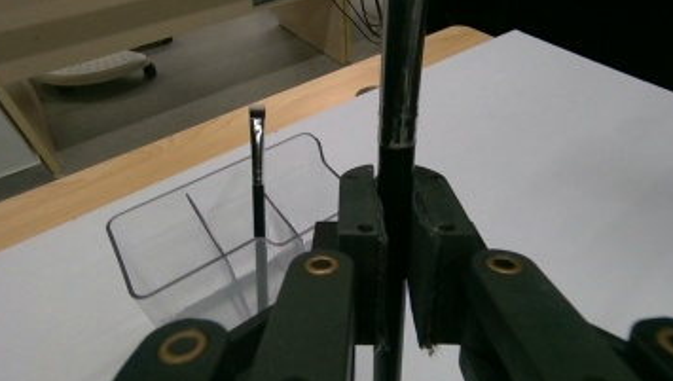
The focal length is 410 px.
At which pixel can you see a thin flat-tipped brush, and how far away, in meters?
(256, 184), 0.249 meters

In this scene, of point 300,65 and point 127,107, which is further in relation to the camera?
point 300,65

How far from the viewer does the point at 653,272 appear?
293 millimetres

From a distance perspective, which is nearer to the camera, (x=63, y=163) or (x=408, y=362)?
(x=408, y=362)

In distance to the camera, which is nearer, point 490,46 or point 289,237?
point 289,237

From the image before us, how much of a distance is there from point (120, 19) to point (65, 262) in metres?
1.134

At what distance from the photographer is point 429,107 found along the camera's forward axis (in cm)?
45.4

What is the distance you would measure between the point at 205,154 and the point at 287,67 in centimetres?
141.8

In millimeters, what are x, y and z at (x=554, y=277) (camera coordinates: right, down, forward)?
(157, 63, 294)

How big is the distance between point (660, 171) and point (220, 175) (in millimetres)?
384

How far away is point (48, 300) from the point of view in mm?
305

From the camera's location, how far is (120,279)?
31.4cm

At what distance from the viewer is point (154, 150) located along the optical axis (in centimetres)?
45.3

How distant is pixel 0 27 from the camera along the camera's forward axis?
1.069 metres

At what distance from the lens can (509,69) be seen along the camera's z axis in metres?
0.507

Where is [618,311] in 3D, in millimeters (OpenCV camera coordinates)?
(190, 82, 273)

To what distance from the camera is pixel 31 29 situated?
43.57 inches

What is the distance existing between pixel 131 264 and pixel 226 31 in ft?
6.840
